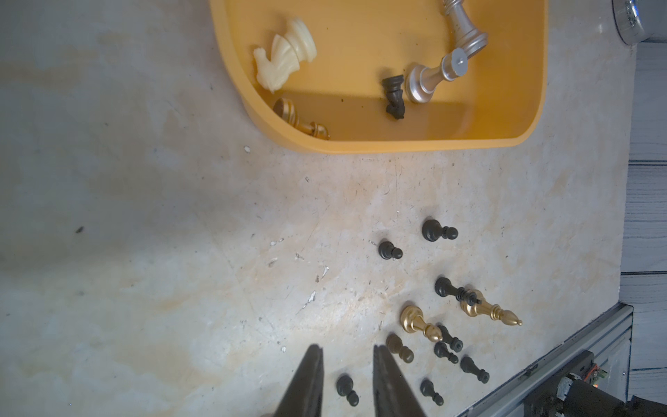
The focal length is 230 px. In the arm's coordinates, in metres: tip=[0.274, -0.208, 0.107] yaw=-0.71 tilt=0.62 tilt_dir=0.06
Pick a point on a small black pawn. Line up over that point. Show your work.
Small black pawn: pixel (434, 230)
Spot straight below the gripper: (284, 282)
Gap right in the picture ≈ 0.141 m
Gap up in the picture ≈ 0.031 m
Picture right, in the arm's axes = (cos(yaw), sin(yaw)) = (cos(-0.71), sin(-0.71)) = (0.758, -0.652)
Picture up, in the arm's axes = (-sin(yaw), cos(yaw)) = (0.652, 0.758)
Move = gap right × picture right + gap up × picture up = 0.141 × (0.758, -0.652) + 0.031 × (0.652, 0.758) = (0.127, -0.068) m
Target = tip + move = (0.274, -0.208) + (0.127, -0.068) = (0.401, -0.276) m
Distance to move = √(0.127² + (-0.068)²) = 0.144 m
Already lined up (within 0.02 m)? 0.144 ≥ 0.02, so no
